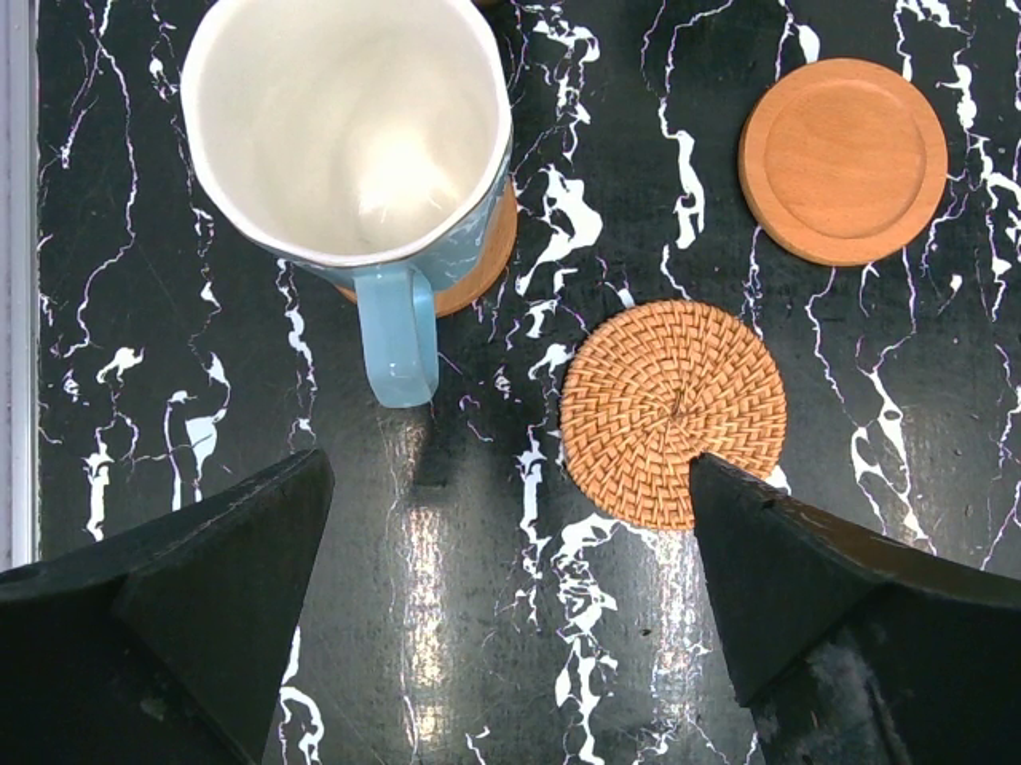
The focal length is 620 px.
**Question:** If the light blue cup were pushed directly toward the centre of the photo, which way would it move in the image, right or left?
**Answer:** right

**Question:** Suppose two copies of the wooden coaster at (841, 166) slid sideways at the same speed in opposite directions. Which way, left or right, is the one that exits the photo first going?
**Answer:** right

